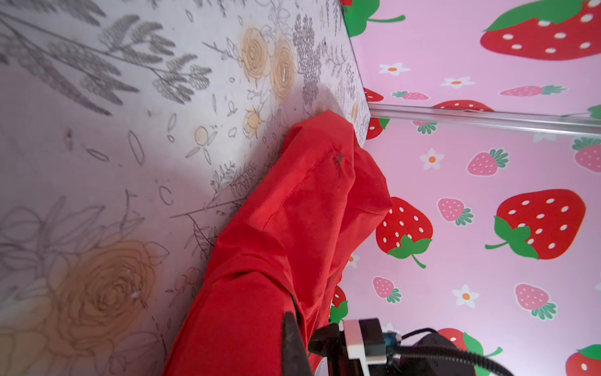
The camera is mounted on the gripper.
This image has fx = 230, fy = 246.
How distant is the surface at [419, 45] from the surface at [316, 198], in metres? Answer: 0.37 m
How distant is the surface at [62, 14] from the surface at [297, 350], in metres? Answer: 0.11 m
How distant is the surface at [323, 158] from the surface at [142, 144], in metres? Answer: 0.13 m
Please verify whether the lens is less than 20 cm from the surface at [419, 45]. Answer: No
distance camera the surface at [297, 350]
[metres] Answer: 0.07 m
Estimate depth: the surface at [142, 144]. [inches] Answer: 3 in
